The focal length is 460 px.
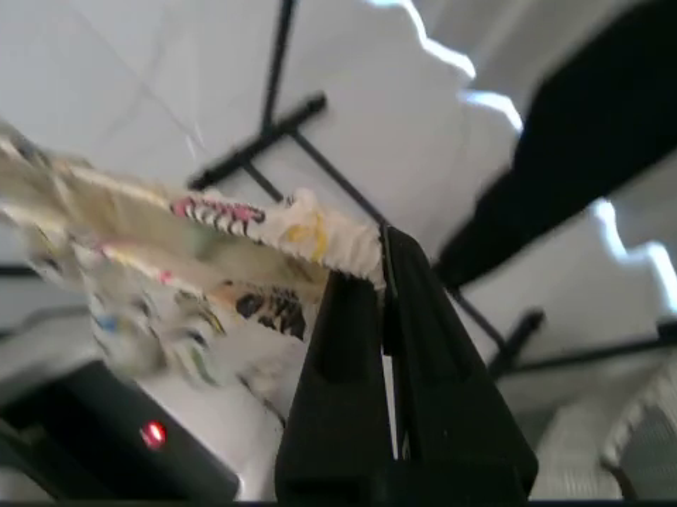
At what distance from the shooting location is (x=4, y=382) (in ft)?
1.722

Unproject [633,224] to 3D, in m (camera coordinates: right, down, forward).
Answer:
(0.798, -0.078, 1.215)

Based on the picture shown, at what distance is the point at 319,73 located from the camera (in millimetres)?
1108

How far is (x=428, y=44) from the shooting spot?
4.033 ft

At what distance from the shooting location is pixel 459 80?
121.7 cm

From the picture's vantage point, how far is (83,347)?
567mm

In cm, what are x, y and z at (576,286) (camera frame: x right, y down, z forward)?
(58.5, 8.2, 111.3)

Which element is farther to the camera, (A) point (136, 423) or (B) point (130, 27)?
(B) point (130, 27)

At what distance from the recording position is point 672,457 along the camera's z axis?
71.1cm

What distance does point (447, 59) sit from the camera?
1.235 meters

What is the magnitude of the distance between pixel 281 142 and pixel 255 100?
0.117 meters

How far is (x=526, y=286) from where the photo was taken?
1.074 m

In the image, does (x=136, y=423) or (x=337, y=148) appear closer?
(x=136, y=423)

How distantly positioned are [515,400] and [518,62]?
84.7 cm

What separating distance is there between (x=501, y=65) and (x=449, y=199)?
42.1 cm

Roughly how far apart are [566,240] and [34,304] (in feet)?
3.870

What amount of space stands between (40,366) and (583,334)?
108.7 centimetres

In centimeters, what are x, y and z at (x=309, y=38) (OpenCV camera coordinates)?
(-7.2, -53.6, 112.7)

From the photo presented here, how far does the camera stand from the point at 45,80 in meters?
0.909

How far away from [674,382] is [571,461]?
255mm
